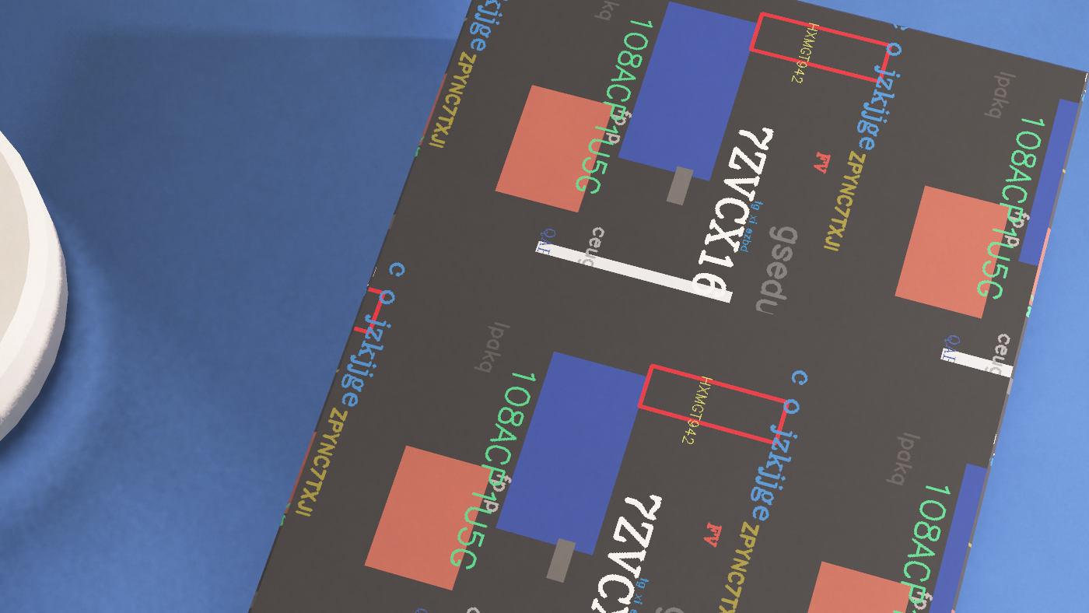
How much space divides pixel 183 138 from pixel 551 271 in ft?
0.461

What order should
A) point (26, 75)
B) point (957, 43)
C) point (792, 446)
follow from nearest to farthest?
point (792, 446) → point (957, 43) → point (26, 75)

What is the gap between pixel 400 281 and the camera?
64.3 cm

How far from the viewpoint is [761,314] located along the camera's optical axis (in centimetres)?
63.7

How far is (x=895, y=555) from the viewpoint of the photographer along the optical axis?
24.03 inches

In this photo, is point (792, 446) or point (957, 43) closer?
point (792, 446)

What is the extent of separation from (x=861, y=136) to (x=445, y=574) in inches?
6.10

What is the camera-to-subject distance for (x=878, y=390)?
0.628m

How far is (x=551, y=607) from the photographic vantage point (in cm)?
60.7

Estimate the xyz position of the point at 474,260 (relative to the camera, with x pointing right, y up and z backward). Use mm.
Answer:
(-17, 12, -645)

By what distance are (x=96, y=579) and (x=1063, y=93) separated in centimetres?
28.0

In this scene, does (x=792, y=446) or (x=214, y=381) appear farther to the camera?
(x=214, y=381)

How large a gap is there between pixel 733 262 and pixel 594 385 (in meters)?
0.048

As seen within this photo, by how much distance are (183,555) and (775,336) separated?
168mm

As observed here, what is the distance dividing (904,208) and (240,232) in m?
0.188

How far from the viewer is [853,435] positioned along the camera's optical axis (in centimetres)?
62.3

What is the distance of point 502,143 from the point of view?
658mm

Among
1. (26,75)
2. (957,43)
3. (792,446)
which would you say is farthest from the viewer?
(26,75)

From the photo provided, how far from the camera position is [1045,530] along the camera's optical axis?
676 millimetres

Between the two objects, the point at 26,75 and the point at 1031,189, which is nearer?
the point at 1031,189

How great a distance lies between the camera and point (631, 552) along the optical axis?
24.11 inches

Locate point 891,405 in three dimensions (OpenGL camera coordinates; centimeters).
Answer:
(8.4, -2.4, -62.6)

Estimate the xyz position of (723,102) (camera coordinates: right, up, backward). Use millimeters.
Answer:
(46, 52, -661)
